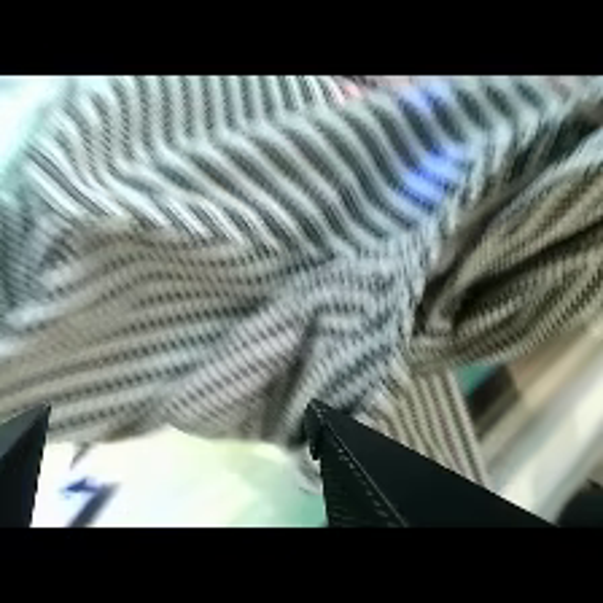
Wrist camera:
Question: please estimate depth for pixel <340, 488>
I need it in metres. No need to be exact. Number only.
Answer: 0.14

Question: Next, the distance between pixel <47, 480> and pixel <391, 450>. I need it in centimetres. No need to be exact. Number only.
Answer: 29

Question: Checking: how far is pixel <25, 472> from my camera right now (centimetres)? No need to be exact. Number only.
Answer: 14

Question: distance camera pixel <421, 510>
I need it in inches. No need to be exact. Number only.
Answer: 4

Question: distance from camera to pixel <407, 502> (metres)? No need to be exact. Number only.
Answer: 0.11

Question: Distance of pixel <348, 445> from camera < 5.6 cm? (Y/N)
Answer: N

